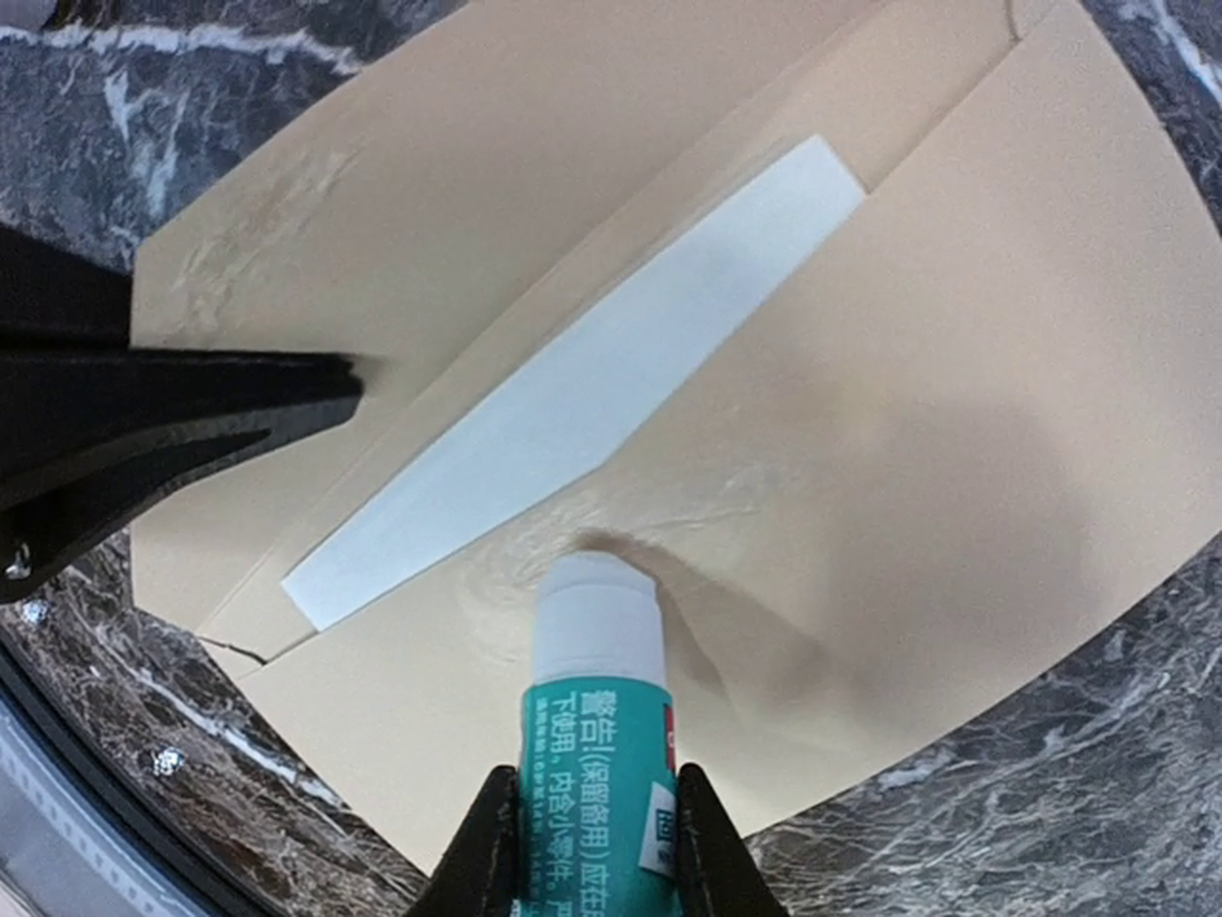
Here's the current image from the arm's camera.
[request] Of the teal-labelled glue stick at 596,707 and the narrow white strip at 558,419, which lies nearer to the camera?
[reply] The teal-labelled glue stick.
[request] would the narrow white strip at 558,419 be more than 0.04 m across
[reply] No.
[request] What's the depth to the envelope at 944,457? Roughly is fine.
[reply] 9 cm.
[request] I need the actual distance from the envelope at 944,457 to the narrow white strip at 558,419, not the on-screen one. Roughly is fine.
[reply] 6 cm.
